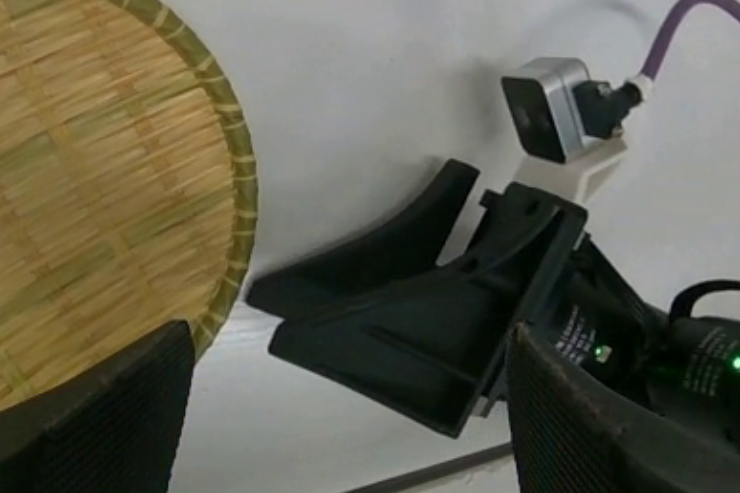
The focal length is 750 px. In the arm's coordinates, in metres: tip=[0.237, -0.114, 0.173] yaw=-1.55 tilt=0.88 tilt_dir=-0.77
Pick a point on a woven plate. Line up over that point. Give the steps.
Woven plate: pixel (12, 165)
Where the gripper would land: (70, 191)
Offset right in the picture: about -0.018 m
Offset up in the picture: about 0.011 m
Picture right, in the arm's axes = (cos(yaw), sin(yaw)) = (cos(-1.55), sin(-1.55)) = (0.021, -1.000)
Picture up, in the arm's axes = (-sin(yaw), cos(yaw)) = (1.000, 0.021)
Move = offset right * picture right + offset up * picture up = -0.018 * (0.021, -1.000) + 0.011 * (1.000, 0.021) = (0.011, 0.018) m
Target = tip + move = (0.237, -0.114) + (0.011, 0.018) = (0.248, -0.096) m
Distance to move = sqrt(0.011^2 + 0.018^2) = 0.021 m
Lined up before moving (within 0.02 m)? 0.021 >= 0.02, so no
